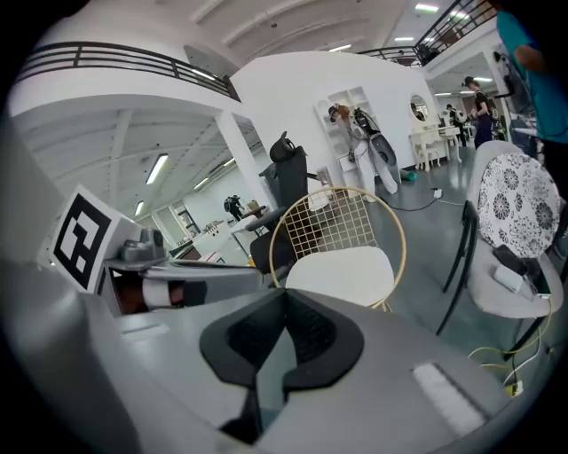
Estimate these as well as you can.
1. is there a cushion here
yes
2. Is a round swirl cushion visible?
no
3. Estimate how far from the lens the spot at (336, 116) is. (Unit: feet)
4.9
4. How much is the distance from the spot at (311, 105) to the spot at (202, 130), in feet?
7.8
